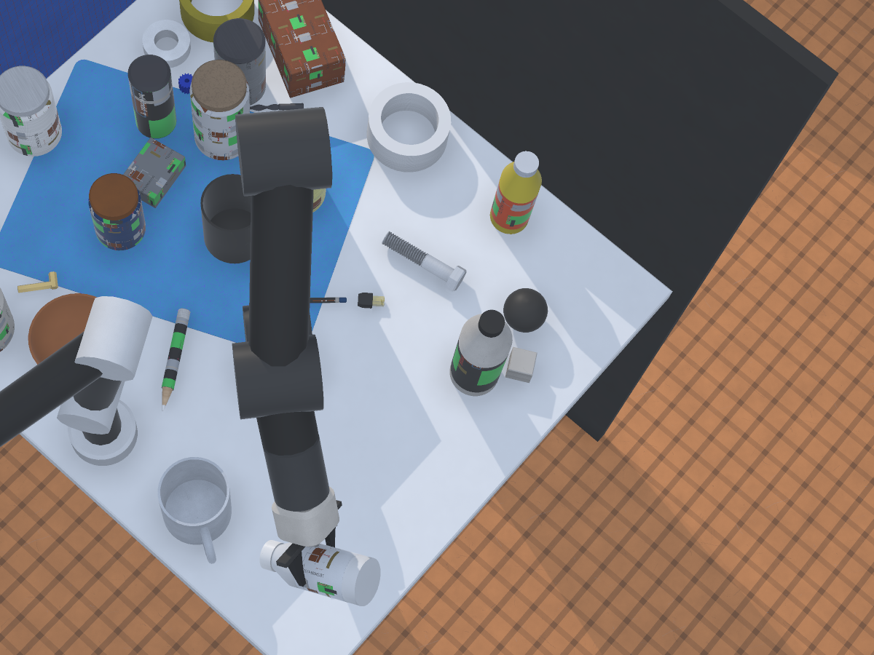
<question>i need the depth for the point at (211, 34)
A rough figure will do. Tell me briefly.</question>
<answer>Roughly 7 feet.</answer>
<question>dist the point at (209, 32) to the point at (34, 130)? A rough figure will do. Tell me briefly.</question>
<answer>Straight line: 1 foot.</answer>
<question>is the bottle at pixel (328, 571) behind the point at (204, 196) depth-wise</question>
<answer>No</answer>
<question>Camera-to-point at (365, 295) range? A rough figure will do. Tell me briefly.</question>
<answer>Depth: 7 feet.</answer>
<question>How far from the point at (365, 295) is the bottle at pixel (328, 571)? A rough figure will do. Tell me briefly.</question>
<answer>Straight line: 2 feet.</answer>
